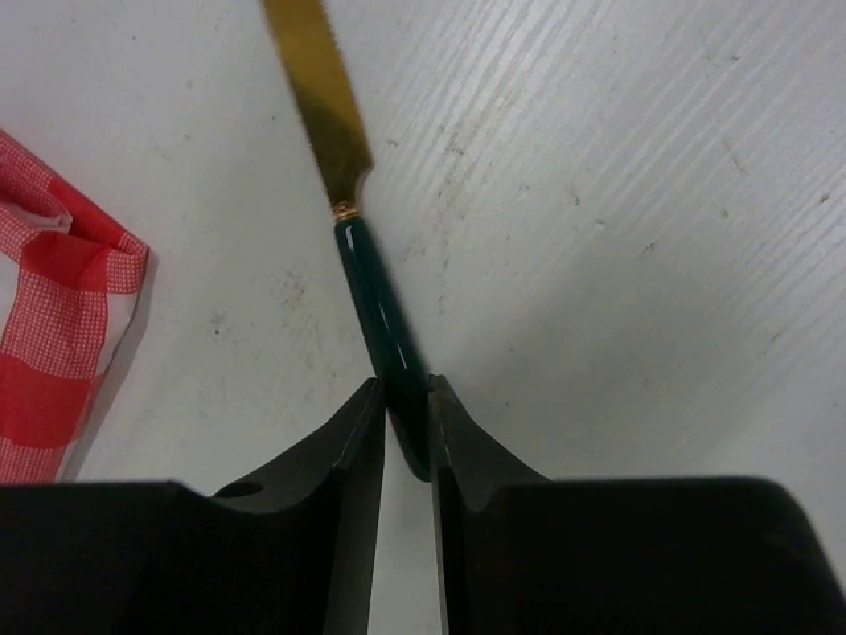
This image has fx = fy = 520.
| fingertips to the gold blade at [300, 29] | 10 centimetres |
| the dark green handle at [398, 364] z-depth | 15 centimetres |
